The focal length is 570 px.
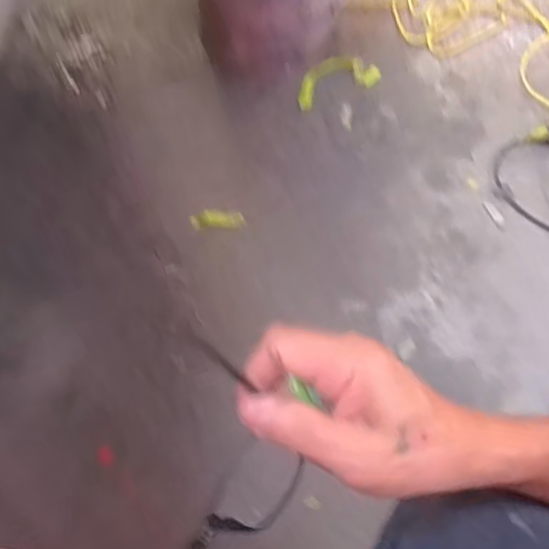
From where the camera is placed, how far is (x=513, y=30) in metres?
1.221

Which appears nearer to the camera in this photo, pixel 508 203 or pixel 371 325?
pixel 371 325

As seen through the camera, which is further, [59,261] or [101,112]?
[101,112]

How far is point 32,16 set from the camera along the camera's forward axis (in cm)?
110.2

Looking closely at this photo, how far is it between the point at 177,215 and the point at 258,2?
0.364 metres

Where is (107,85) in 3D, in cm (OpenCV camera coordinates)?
(-29.8, -33.2, 102.9)

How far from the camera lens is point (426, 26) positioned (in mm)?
1201

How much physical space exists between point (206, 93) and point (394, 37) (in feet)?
1.330

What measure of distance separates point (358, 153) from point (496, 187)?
9.48 inches

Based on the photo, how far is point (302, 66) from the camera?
1090mm

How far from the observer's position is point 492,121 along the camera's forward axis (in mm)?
1076

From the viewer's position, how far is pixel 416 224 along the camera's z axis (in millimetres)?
966

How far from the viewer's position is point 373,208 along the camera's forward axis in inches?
38.41

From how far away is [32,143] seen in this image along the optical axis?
954 millimetres

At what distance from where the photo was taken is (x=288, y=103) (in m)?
1.062

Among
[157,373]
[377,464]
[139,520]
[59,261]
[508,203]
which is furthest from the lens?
[508,203]

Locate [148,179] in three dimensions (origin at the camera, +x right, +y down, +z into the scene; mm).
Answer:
(-212, -157, 959)

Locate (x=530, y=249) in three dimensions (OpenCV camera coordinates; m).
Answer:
(0.408, -0.037, 0.943)

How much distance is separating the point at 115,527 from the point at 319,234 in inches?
20.82

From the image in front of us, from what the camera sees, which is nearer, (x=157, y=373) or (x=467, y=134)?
(x=157, y=373)

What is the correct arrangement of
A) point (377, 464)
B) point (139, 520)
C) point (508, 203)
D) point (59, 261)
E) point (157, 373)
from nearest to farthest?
point (377, 464) → point (139, 520) → point (157, 373) → point (59, 261) → point (508, 203)

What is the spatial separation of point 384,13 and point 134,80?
0.527 m

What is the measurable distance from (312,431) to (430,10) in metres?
1.166
